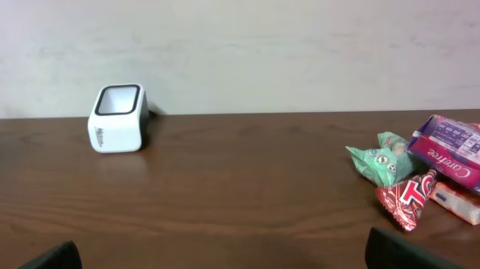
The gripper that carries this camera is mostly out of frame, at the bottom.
Euclidean distance to the purple pack from fingertips ... 33.5 cm
the red packet located at (409, 200) lateral position vs fingertips ... 20.9 cm to the right
the teal packet located at (386, 159) L/R of the jaws ... Right
